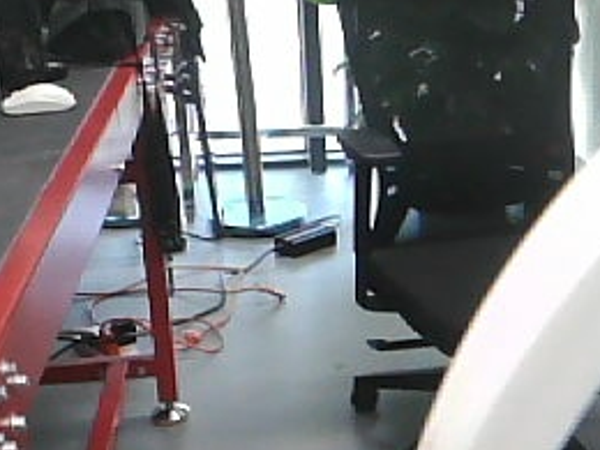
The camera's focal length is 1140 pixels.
- shallower of point 70,213 and point 379,414: point 70,213
- spatial distance point 275,347 to point 245,206: 3.1 ft
- point 201,435 depth from viewpoint: 7.5 ft
